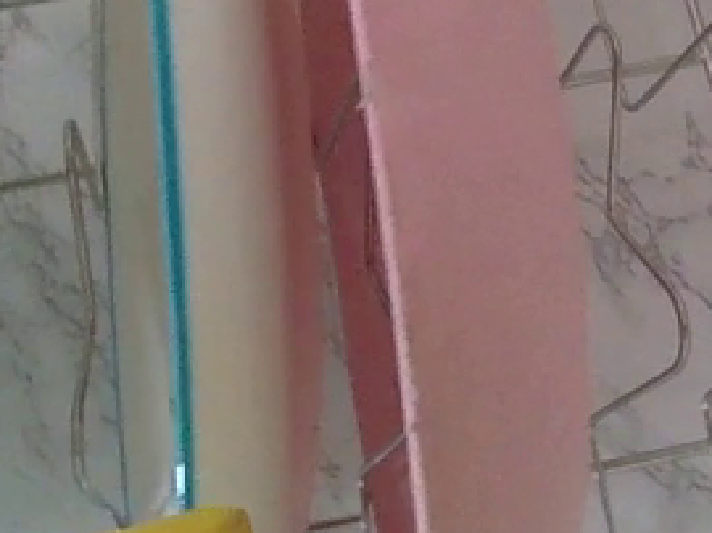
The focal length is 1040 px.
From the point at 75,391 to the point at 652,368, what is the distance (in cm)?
16.5

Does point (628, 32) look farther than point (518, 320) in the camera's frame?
Yes

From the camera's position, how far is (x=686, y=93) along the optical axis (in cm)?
31.2

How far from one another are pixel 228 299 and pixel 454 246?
0.024m

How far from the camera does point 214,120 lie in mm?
108

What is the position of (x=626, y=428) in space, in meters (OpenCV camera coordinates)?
(0.076, 0.046, 0.288)

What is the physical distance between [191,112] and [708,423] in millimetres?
216

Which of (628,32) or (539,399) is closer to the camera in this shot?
(539,399)

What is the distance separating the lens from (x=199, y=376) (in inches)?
4.34

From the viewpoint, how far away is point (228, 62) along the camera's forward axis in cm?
11.0

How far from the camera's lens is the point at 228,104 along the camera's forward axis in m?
0.109

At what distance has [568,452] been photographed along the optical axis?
12.3 centimetres

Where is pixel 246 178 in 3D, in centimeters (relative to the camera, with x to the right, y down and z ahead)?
(-1.1, -0.9, 11.0)

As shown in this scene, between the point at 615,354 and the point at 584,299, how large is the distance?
0.184 metres

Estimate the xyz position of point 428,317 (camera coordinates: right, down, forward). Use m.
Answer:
(0.008, 0.005, 0.106)

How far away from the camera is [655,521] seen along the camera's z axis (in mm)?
280

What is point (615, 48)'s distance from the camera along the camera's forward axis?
316 millimetres

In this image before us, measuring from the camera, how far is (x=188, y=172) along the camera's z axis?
4.23 inches

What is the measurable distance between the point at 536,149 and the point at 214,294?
0.037 m

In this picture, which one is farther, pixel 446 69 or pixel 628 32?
pixel 628 32
